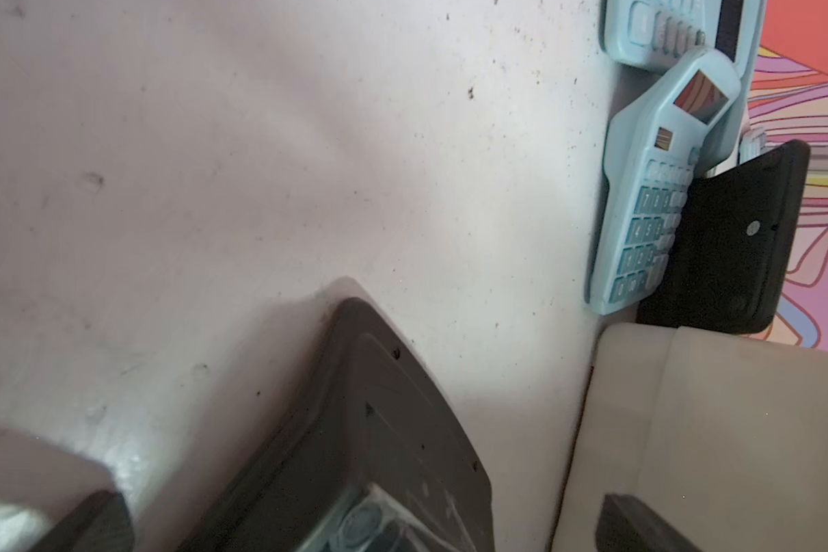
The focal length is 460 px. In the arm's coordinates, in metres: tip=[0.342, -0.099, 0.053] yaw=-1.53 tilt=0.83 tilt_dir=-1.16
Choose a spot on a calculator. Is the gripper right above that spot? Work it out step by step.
Calculator: pixel (660, 128)
Spot straight below the gripper: (345, 495)
Error right in the image: about 0.231 m
Error up in the image: about 0.086 m
Image right, in the arm's axes = (cos(yaw), sin(yaw)) = (cos(-1.53), sin(-1.53)) = (0.041, -0.999)
Image up, in the arm's axes = (-sin(yaw), cos(yaw)) = (0.999, 0.041)
Move = error right * image right + error up * image up = 0.231 * (0.041, -0.999) + 0.086 * (0.999, 0.041) = (0.095, -0.227) m
Goal = tip + move = (0.342, -0.099) + (0.095, -0.227) = (0.437, -0.326) m
Distance to move = sqrt(0.095^2 + (-0.227)^2) = 0.246 m
Lined up (within 0.02 m)? 0.246 >= 0.02, so no
